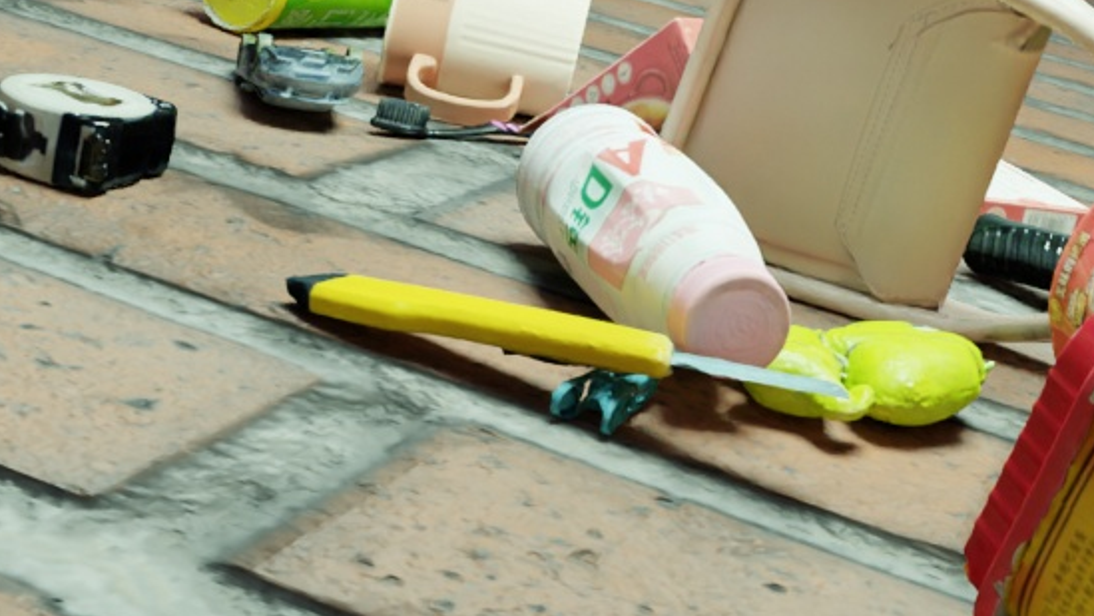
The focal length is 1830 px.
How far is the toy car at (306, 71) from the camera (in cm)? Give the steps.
Edges: (235, 62), (361, 85)
Actual size ≈ 6.6 cm
Apparent size = √((361 − 235)² + (85 − 62)²) = 128 px
Depth = focal length × actual size / apparent size = 1830 × 6.6 / 128 = 94.4 cm
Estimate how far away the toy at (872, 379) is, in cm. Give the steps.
Edges: (772, 365), (985, 381)
Actual size ≈ 8.0 cm
Apparent size = √((985 − 772)² + (381 − 365)²) = 214 px
Depth = focal length × actual size / apparent size = 1830 × 8.0 / 214 = 68.4 cm
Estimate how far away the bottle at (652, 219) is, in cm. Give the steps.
Edges: (539, 127), (772, 361)
Actual size ≈ 12.9 cm
Apparent size = √((772 − 539)² + (361 − 127)²) = 330 px
Depth = focal length × actual size / apparent size = 1830 × 12.9 / 330 = 71.5 cm
